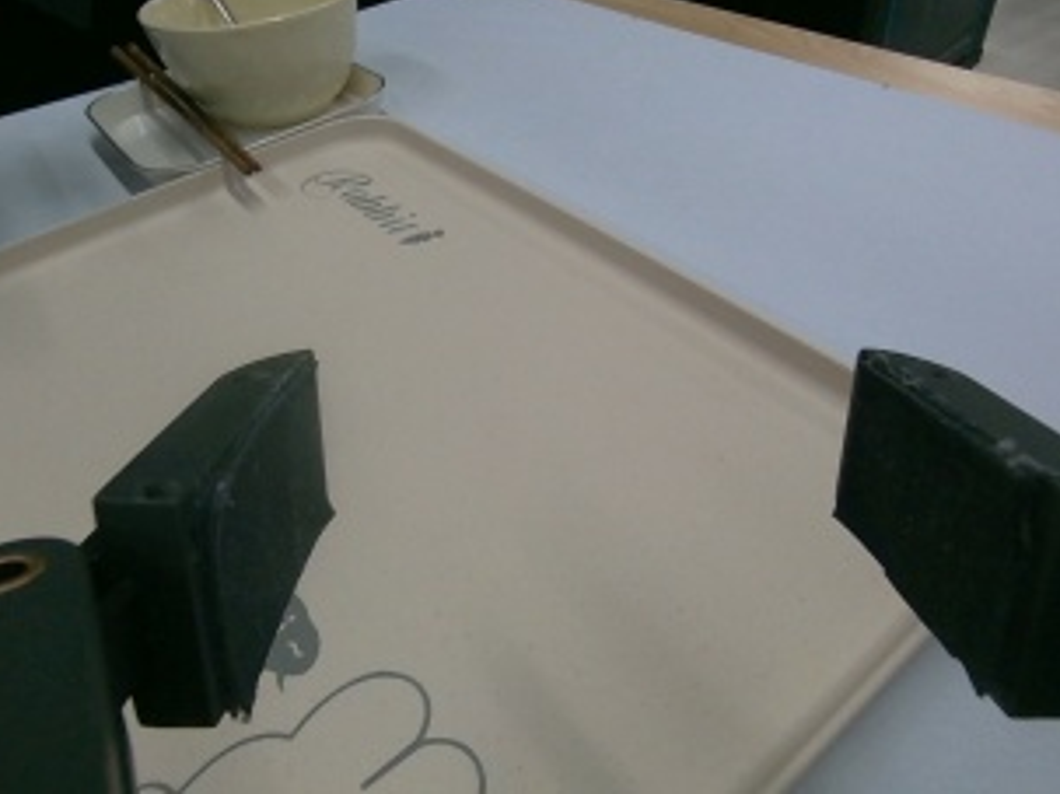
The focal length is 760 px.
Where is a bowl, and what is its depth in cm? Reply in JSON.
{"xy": [257, 33], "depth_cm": 39.4}
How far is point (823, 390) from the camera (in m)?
0.25
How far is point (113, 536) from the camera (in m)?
0.07
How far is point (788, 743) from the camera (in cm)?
16.9
